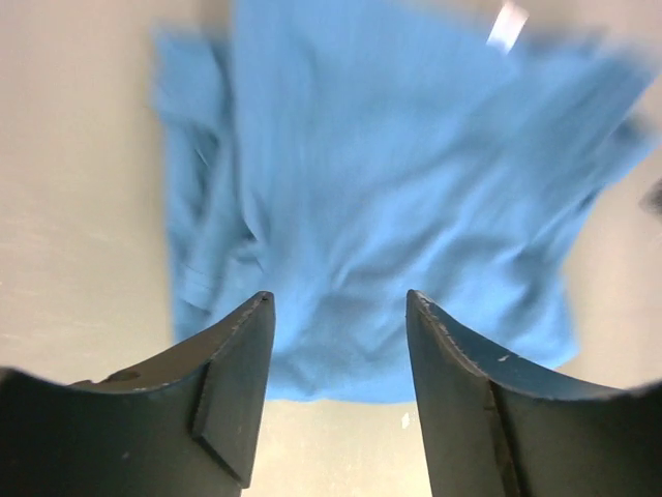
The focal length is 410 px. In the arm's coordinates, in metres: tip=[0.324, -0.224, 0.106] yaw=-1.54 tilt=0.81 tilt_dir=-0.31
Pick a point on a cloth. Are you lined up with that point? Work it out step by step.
Cloth: at (362, 154)
Where the gripper would land if lowered straight down: (297, 271)
Offset right in the image ≈ 0.034 m
Offset up in the image ≈ 0.061 m
Image right, in the arm's axes = (cos(yaw), sin(yaw)) = (cos(-1.54), sin(-1.54)) = (0.031, -1.000)
Image up, in the arm's axes = (-sin(yaw), cos(yaw)) = (1.000, 0.031)
Move = offset right × image right + offset up × image up = 0.034 × (0.031, -1.000) + 0.061 × (1.000, 0.031) = (0.062, -0.032) m
Target = tip + move = (0.324, -0.224) + (0.062, -0.032) = (0.386, -0.256) m
Length of the move = √(0.062² + (-0.032)²) = 0.070 m
Lined up (within 0.02 m)? 0.070 ≥ 0.02, so no
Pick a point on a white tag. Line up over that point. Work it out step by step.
White tag: at (511, 18)
Where the gripper would land if lowered straight down: (297, 271)
Offset right in the image ≈ 0.145 m
Offset up in the image ≈ 0.153 m
Image right, in the arm's axes = (cos(yaw), sin(yaw)) = (cos(-1.54), sin(-1.54)) = (0.031, -1.000)
Image up, in the arm's axes = (-sin(yaw), cos(yaw)) = (1.000, 0.031)
Move = offset right × image right + offset up × image up = 0.145 × (0.031, -1.000) + 0.153 × (1.000, 0.031) = (0.157, -0.140) m
Target = tip + move = (0.324, -0.224) + (0.157, -0.140) = (0.481, -0.364) m
Length of the move = √(0.157² + (-0.140)²) = 0.210 m
Lined up already (within 0.02 m)? 0.210 ≥ 0.02, so no
